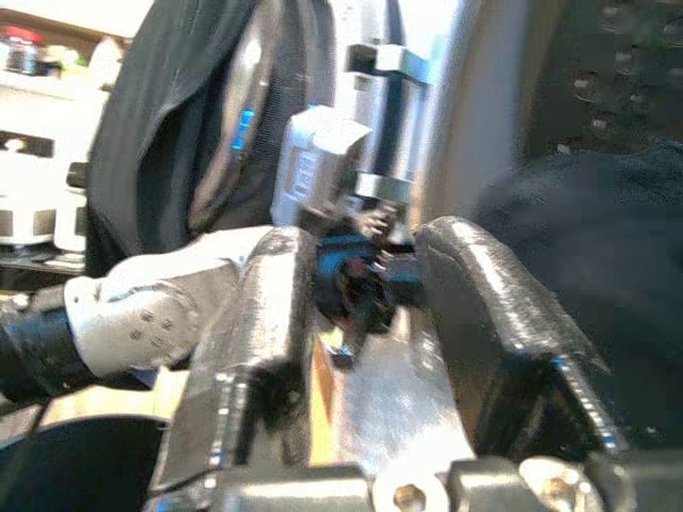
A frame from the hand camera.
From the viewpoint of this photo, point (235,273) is 9.4 in away.
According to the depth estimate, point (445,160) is 11.9 in from the camera.
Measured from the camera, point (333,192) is 7.3 in away.
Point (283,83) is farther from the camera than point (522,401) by 11.5 in.
